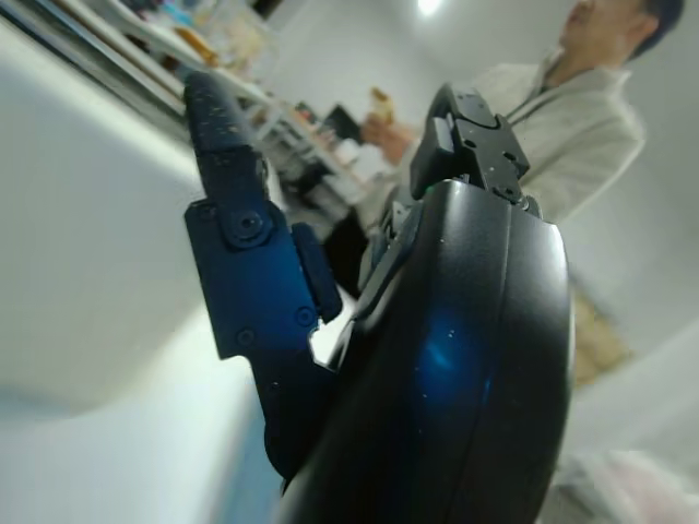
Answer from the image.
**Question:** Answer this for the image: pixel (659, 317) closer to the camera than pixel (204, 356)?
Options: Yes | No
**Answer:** No

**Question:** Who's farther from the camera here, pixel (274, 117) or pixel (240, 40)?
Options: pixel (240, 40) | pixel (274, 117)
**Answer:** pixel (274, 117)

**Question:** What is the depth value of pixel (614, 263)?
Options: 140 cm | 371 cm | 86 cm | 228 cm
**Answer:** 371 cm

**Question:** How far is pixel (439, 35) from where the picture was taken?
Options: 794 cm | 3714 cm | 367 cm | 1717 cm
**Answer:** 367 cm

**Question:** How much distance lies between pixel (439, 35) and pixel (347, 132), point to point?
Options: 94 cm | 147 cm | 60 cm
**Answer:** 147 cm

